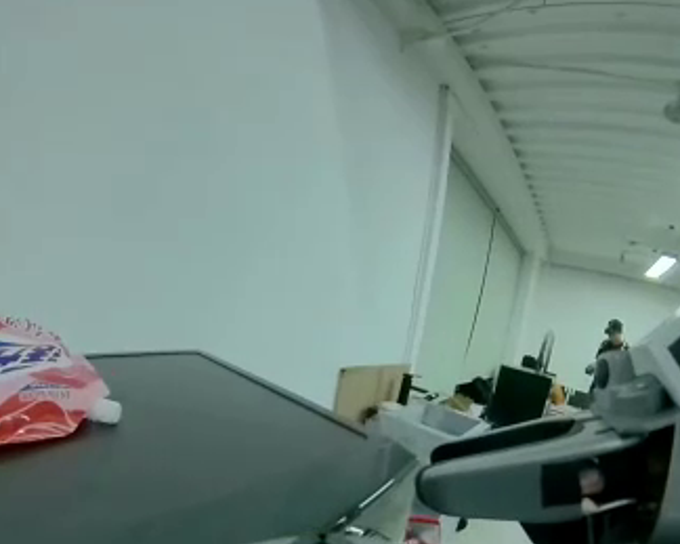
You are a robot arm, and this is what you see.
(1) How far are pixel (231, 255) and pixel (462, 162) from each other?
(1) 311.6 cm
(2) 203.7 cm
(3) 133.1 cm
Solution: (2)
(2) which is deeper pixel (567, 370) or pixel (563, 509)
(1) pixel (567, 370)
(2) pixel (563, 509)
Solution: (1)
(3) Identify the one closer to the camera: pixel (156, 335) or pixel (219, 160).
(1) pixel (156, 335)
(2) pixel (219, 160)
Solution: (1)
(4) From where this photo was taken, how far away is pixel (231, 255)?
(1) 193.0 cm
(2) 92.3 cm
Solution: (2)
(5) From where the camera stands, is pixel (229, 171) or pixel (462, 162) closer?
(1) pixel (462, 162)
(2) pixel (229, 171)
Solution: (2)
